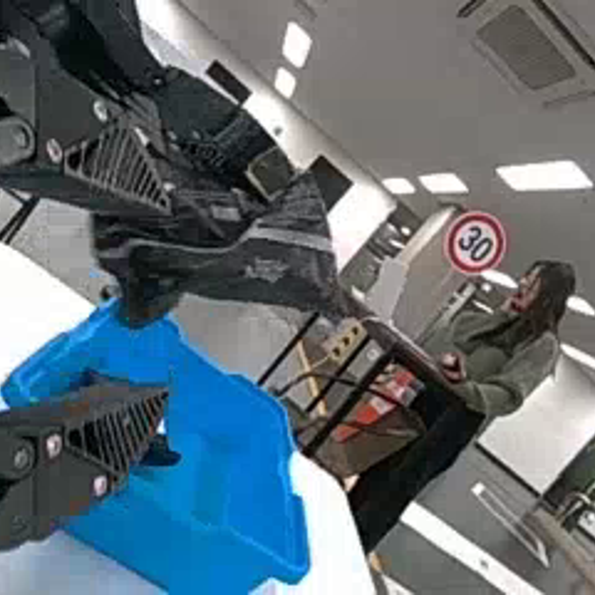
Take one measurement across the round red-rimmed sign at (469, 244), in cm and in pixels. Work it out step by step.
True size ≈ 45.7 cm
Edges: (447, 256), (502, 228)
Size in pixels = √((502 - 447)² + (256 - 228)²) = 62 px
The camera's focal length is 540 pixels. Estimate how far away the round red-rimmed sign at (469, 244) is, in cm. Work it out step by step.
Distance from the camera = focal length × true size / size in pixels = 540 × 45.7 / 62 = 398.0 cm
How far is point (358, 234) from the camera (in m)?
7.44
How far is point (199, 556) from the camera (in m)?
0.36
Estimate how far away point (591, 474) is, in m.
6.95
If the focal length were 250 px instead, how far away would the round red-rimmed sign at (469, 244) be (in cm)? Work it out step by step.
Distance from the camera = focal length × true size / size in pixels = 250 × 45.7 / 62 = 184.3 cm
